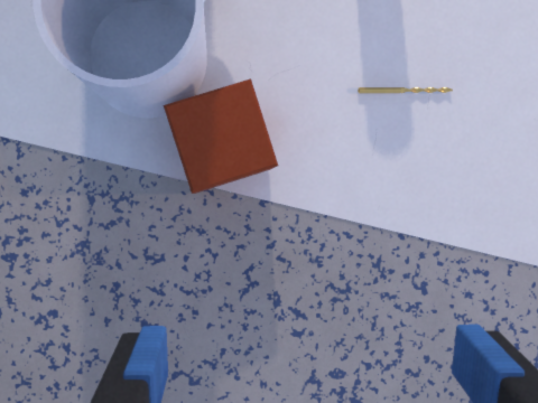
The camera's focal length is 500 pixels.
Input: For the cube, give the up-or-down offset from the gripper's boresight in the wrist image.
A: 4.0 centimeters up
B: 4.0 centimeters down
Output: A: 4.0 centimeters up
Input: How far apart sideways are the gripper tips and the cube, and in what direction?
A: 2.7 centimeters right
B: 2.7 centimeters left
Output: B: 2.7 centimeters left
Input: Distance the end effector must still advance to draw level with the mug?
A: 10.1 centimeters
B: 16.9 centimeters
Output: B: 16.9 centimeters
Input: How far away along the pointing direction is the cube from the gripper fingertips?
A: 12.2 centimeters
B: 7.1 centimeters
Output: A: 12.2 centimeters
